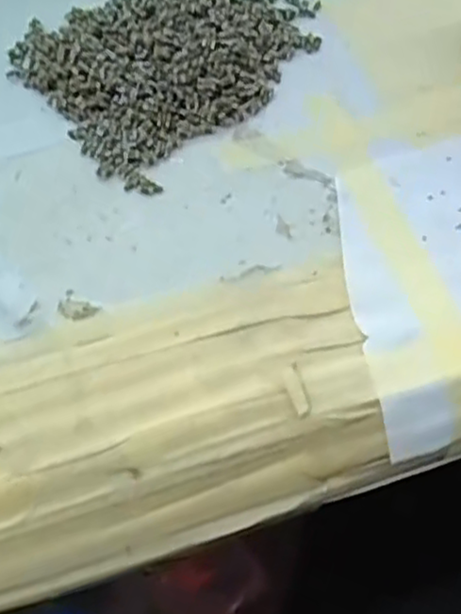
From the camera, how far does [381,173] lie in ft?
0.92

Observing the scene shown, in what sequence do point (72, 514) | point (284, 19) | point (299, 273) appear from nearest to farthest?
point (72, 514) < point (299, 273) < point (284, 19)

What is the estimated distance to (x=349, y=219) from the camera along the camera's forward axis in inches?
10.59

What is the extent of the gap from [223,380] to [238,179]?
0.293ft

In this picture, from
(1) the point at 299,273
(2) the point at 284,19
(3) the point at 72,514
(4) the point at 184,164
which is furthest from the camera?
(2) the point at 284,19

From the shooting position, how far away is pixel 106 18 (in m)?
0.34

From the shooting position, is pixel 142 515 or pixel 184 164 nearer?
pixel 142 515

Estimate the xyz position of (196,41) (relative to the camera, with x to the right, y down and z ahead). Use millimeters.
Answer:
(-14, -109, 315)

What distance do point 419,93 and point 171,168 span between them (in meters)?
0.10

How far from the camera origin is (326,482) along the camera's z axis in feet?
0.76

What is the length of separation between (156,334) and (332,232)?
75 millimetres

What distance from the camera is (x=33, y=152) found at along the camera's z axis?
30.1 centimetres

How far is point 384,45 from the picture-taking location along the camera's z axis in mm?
324

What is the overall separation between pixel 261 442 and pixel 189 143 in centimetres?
13.0

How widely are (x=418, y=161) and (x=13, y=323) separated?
160 mm

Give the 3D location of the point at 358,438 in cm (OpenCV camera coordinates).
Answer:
(4.0, 4.1, 22.8)

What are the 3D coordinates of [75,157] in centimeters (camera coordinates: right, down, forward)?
(-6.1, -5.8, 29.8)

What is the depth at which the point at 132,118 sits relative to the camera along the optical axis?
299 mm

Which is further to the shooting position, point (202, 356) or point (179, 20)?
point (179, 20)

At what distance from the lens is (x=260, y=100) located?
0.30 m

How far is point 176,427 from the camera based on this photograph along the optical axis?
223 millimetres

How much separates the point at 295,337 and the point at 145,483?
0.07m
